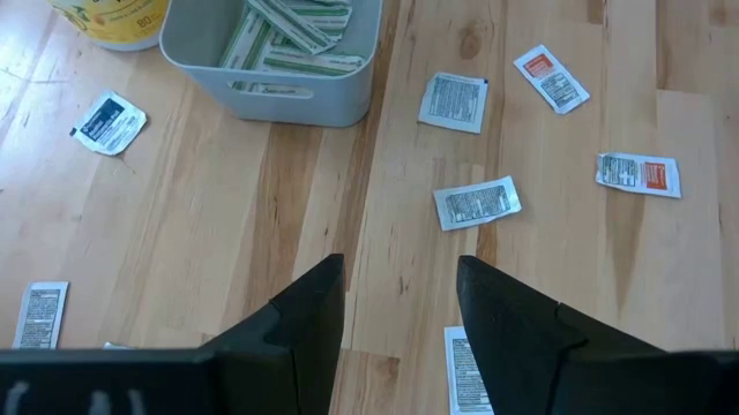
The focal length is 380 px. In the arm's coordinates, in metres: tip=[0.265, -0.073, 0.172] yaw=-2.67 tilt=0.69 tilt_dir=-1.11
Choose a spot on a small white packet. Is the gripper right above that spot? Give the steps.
Small white packet: at (539, 67)
Spot straight below the gripper: (385, 314)
Offset right in the picture ≈ 0.132 m
Offset up in the picture ≈ 0.198 m
Picture right, in the arm's axes = (cos(yaw), sin(yaw)) = (cos(-2.67), sin(-2.67)) = (-0.891, -0.454)
Picture up, in the arm's axes = (-sin(yaw), cos(yaw)) = (0.454, -0.891)
Move = offset right · picture right + offset up · picture up = 0.132 · (-0.891, -0.454) + 0.198 · (0.454, -0.891) = (-0.028, -0.236) m
Goal = tip + move = (0.265, -0.073) + (-0.028, -0.236) = (0.237, -0.309) m
Length of the move = √((-0.028)² + (-0.236)²) = 0.238 m
Lined up (within 0.02 m)? 0.238 ≥ 0.02, so no
